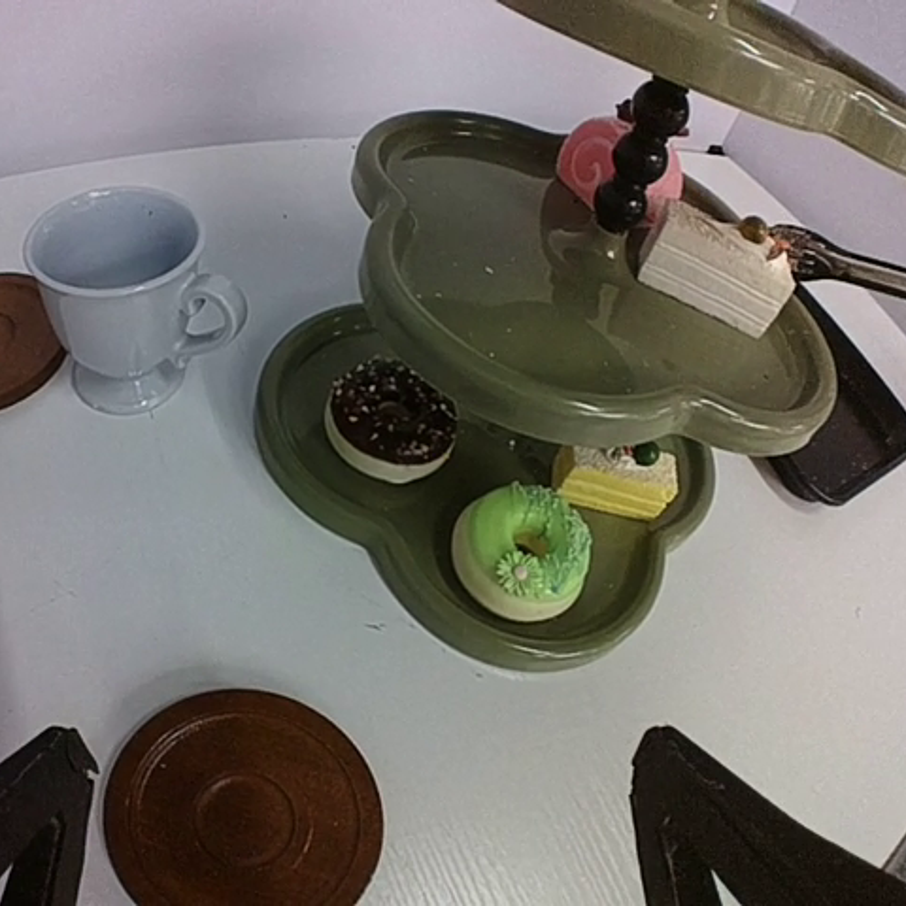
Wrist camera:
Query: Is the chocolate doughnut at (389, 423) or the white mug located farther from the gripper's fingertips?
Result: the white mug
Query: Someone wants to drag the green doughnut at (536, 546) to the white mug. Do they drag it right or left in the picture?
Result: left
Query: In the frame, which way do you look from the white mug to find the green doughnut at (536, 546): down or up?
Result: down
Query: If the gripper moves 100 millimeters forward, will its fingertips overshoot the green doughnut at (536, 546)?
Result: nope
